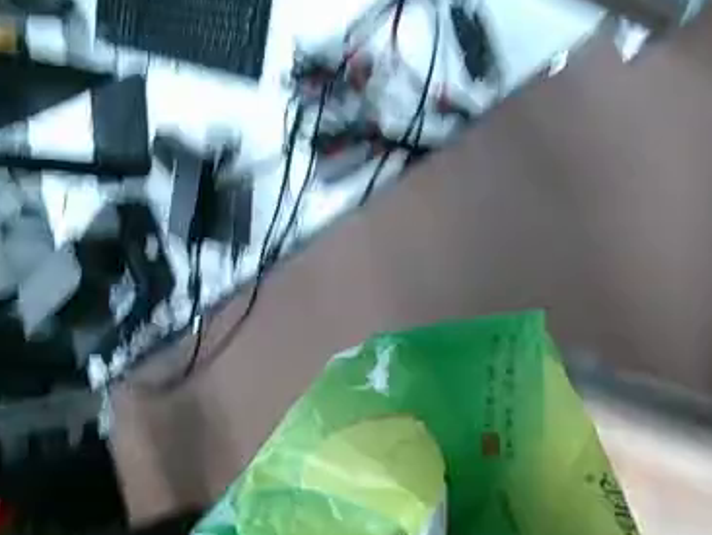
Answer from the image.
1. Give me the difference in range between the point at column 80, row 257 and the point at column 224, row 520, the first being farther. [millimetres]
1035
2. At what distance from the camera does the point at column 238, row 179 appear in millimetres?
1050
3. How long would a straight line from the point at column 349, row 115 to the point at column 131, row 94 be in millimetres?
495
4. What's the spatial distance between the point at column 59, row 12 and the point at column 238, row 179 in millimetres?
593
